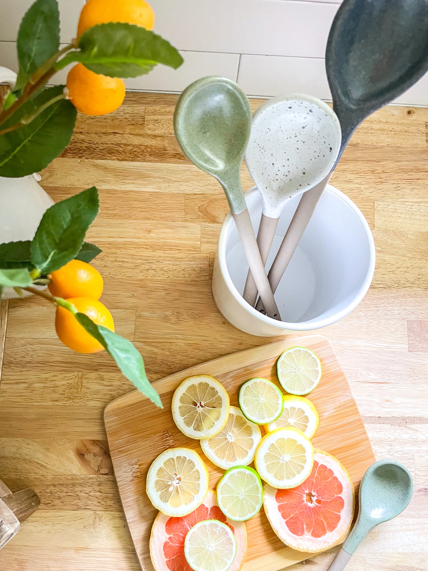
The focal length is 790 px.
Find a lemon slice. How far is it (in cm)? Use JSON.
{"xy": [177, 482], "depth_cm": 72.7}
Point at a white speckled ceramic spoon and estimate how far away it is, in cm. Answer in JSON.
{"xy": [287, 159], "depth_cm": 57.7}
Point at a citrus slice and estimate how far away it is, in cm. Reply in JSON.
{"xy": [313, 507], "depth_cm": 74.3}
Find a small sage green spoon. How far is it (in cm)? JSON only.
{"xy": [223, 156], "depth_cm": 55.0}
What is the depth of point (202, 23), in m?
0.71
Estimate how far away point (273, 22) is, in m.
0.71
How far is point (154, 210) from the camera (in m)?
0.79
